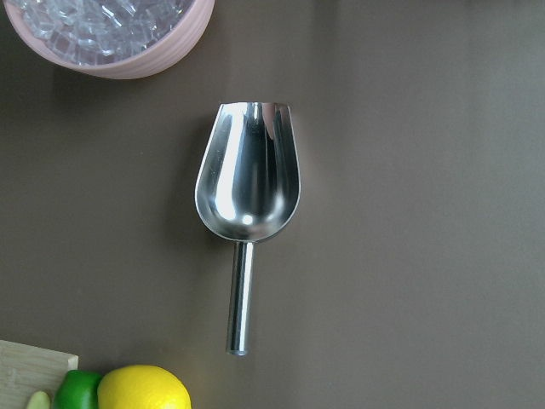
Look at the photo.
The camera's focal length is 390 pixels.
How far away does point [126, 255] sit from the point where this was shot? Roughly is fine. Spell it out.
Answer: Four hundred twelve millimetres
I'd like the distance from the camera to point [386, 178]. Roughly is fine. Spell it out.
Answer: Three hundred eighty-three millimetres
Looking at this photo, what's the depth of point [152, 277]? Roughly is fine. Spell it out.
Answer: Four hundred six millimetres
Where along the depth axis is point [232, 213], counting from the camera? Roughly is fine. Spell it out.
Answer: Three hundred sixty-seven millimetres
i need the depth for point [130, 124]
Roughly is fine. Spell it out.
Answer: Four hundred twenty-five millimetres
